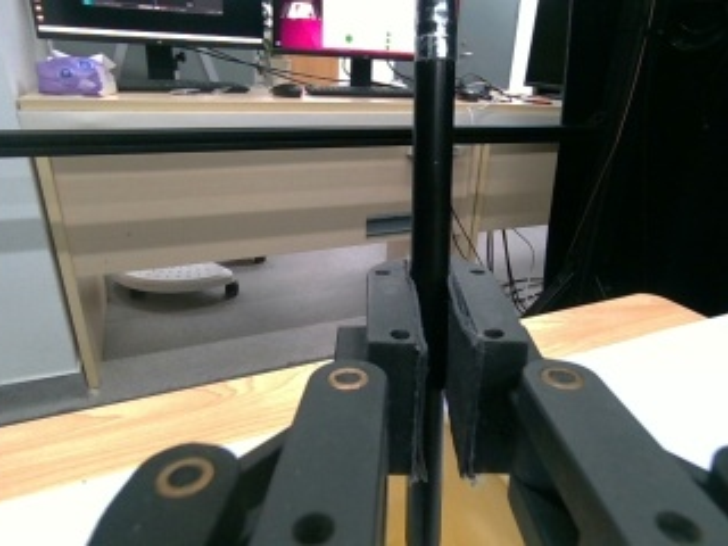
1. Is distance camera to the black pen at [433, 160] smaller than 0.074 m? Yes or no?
No.
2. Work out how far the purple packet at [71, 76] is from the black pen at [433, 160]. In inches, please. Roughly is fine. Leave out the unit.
51
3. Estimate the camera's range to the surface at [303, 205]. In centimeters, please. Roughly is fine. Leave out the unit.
141
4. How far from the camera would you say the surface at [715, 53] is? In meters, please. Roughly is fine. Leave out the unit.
1.17
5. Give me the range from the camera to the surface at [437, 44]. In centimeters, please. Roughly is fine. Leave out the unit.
9
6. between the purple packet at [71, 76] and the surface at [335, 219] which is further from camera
surface at [335, 219]
